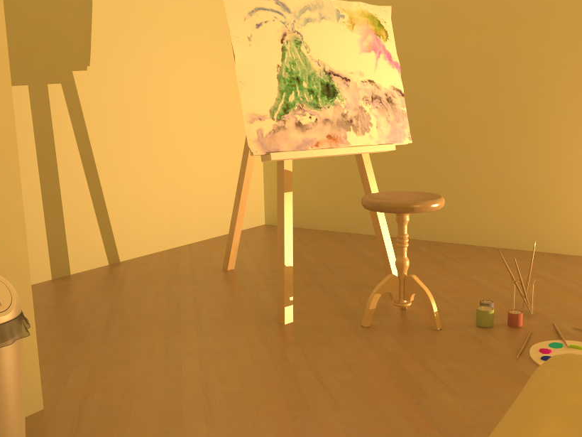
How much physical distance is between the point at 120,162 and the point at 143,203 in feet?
1.07

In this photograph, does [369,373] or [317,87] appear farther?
[317,87]

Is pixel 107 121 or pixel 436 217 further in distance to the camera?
pixel 436 217

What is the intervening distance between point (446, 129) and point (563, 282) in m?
1.38

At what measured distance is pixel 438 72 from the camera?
13.7 ft

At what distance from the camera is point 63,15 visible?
140 inches

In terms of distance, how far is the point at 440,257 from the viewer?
12.8ft

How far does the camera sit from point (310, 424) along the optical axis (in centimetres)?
185

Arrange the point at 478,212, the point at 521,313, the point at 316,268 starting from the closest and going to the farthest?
1. the point at 521,313
2. the point at 316,268
3. the point at 478,212

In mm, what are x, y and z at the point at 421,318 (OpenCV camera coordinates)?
(579, 442, 2760)

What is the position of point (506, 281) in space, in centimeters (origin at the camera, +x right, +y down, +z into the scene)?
(115, 33, 332)

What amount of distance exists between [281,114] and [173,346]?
107 centimetres

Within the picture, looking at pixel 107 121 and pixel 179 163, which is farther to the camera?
pixel 179 163

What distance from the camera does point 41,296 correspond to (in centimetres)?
328

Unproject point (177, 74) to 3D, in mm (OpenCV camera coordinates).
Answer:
(-765, -970, 4295)

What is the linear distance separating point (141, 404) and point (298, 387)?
0.51 m

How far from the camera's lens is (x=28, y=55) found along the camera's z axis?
340 centimetres

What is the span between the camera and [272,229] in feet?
16.3

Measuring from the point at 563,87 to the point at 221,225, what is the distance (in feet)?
8.35

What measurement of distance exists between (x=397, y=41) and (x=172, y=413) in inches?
125

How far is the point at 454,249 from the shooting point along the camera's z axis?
410 centimetres

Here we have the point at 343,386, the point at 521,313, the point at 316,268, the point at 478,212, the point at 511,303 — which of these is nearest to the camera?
the point at 343,386

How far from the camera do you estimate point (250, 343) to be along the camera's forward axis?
252 cm
